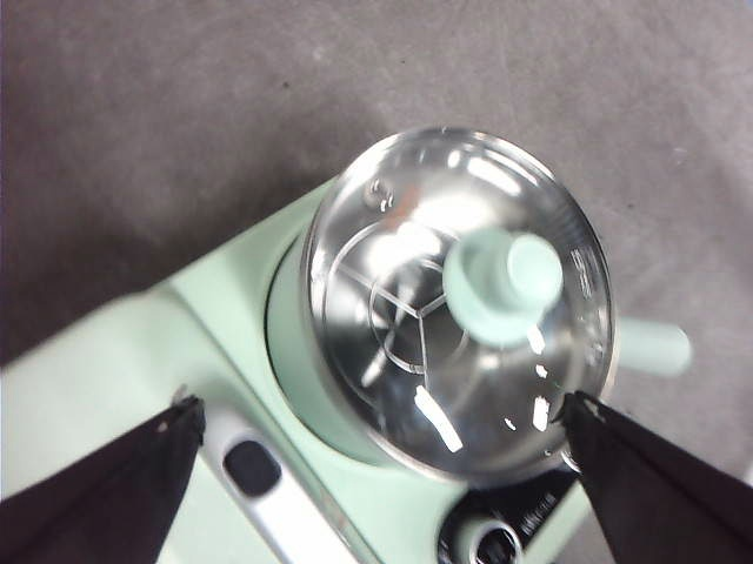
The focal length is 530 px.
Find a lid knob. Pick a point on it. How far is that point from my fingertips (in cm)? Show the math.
Where the fingertips would meet: at (389, 410), depth ≈ 12.3 cm
Lid knob: at (505, 286), depth ≈ 20.3 cm
Ahead = object depth - fingertip depth = 20.3 - 12.3 = 8.0 cm
Right of the fingertips ≈ 4.5 cm
Down from the fingertips ≈ -2.8 cm
Total distance = √(ahead² + right² + down²) = √(8.0² + 4.5² + (-2.8)²) = 9.6 cm
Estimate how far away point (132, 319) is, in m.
0.24
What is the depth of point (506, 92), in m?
0.47
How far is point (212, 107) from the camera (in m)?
0.36
